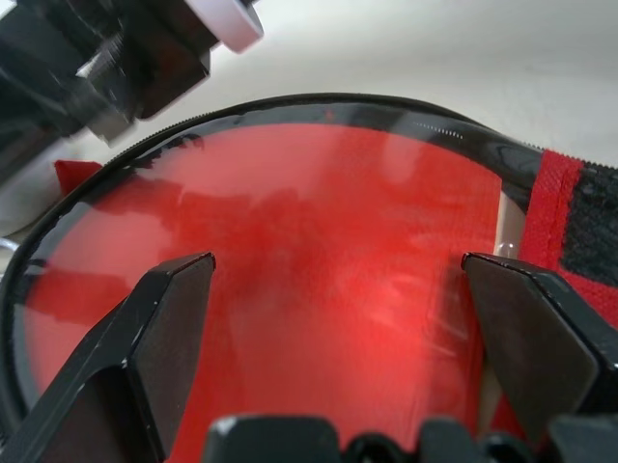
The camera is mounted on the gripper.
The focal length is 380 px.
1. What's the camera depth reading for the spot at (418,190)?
~12.7 centimetres
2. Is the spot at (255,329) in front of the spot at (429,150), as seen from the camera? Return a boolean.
true
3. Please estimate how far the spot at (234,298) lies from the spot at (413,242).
~5.6 centimetres
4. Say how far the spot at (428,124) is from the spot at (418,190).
~3.2 centimetres
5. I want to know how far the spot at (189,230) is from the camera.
~13.5 centimetres
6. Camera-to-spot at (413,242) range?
~11.6 centimetres
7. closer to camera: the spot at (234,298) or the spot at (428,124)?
the spot at (234,298)
